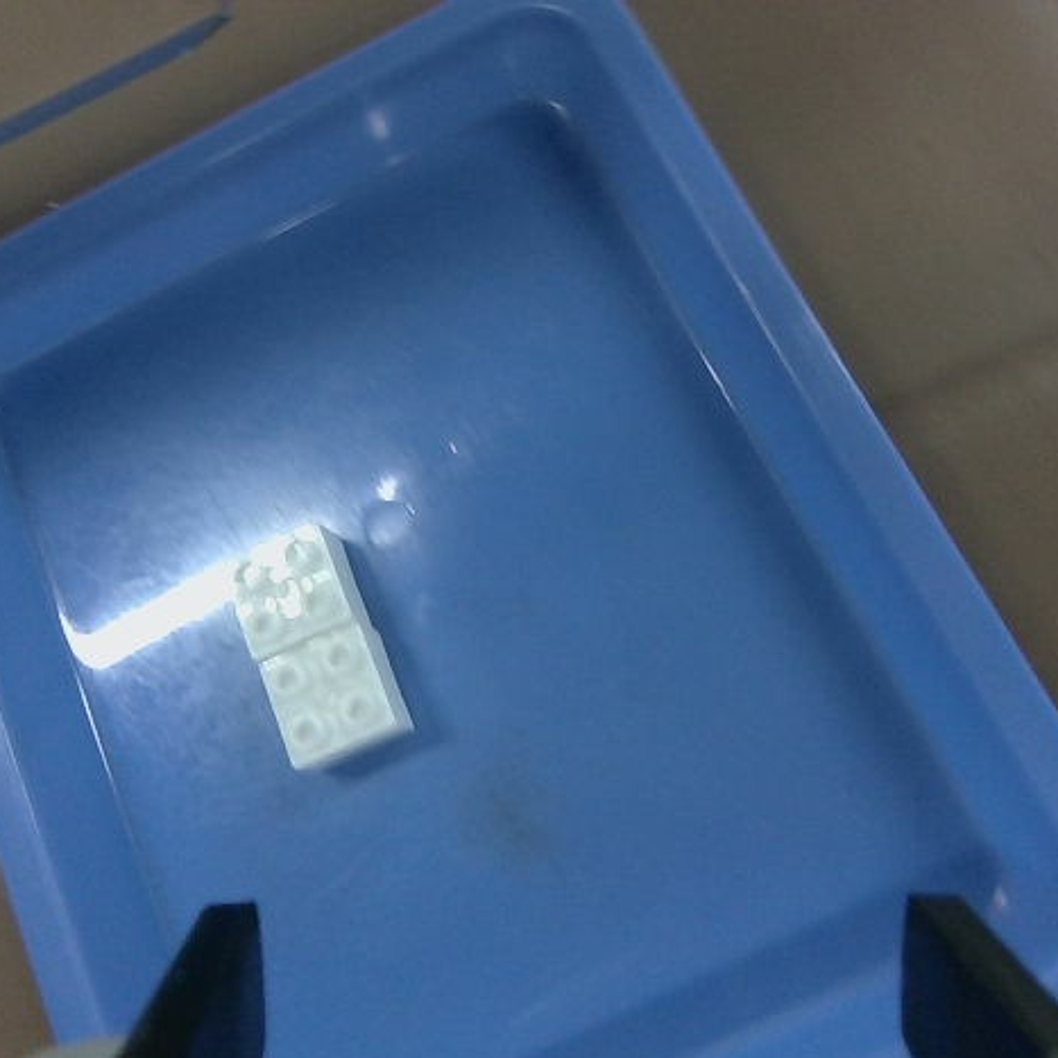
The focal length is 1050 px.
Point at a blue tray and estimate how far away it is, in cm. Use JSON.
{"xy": [456, 306], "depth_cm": 33.4}
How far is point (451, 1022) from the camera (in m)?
0.286
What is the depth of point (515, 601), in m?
0.309
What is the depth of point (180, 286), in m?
0.356
